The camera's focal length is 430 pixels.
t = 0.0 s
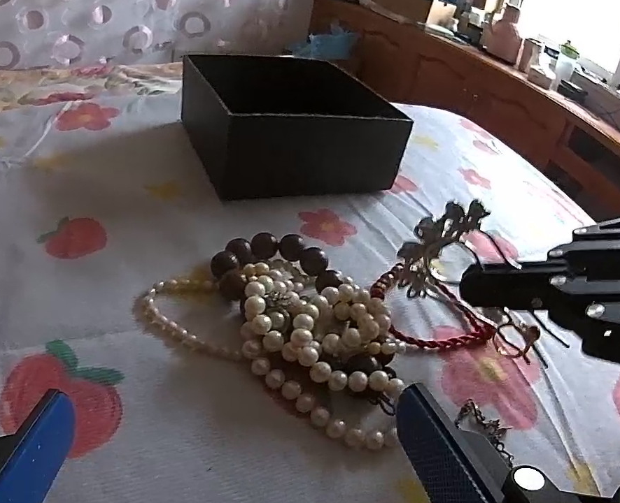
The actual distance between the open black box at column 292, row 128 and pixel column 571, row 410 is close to 220 mm.
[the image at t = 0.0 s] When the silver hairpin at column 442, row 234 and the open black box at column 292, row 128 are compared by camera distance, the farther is the open black box.
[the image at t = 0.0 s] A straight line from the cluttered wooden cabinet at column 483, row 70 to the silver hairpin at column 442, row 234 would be 1489 mm long.
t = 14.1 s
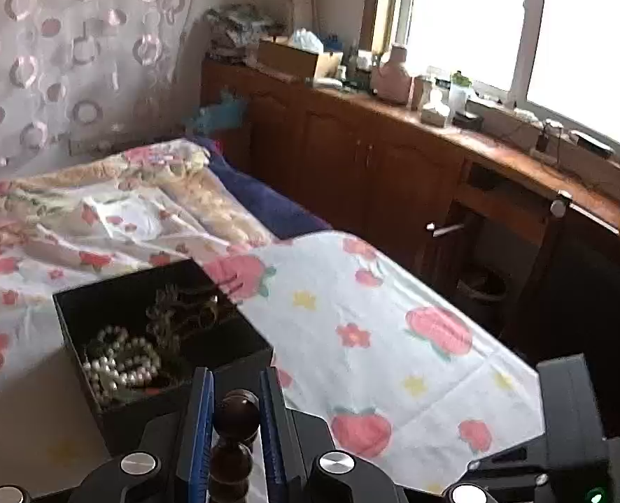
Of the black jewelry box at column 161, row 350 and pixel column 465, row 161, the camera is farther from pixel column 465, row 161.
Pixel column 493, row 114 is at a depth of 1563 mm.
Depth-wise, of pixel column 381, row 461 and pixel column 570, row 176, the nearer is pixel column 381, row 461.
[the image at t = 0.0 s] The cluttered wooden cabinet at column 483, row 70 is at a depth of 1391 mm.
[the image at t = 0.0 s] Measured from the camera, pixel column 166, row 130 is 313 mm away.
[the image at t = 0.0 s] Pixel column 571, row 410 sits 188 mm from the camera.
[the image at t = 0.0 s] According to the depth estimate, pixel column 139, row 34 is 1754 mm from the camera.
